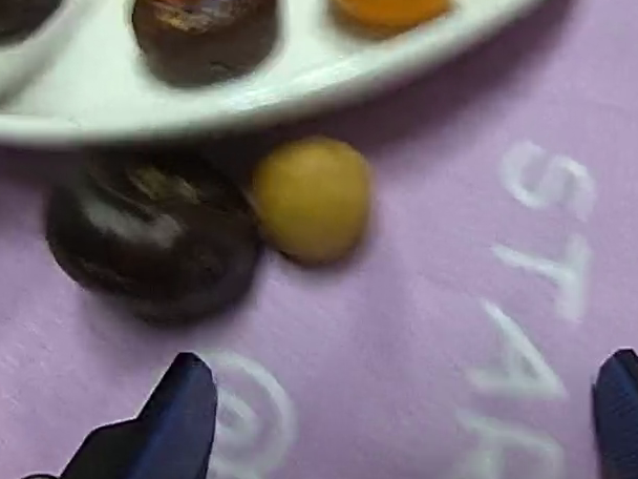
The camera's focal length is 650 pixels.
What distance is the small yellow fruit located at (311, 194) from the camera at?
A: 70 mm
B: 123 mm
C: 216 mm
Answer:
B
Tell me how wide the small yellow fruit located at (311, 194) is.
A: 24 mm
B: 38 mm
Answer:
A
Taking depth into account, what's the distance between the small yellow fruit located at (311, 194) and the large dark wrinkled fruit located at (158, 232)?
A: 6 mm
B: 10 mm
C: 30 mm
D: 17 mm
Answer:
C
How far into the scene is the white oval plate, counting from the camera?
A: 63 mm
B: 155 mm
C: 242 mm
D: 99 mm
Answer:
B
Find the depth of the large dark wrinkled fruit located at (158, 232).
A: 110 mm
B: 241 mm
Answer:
A
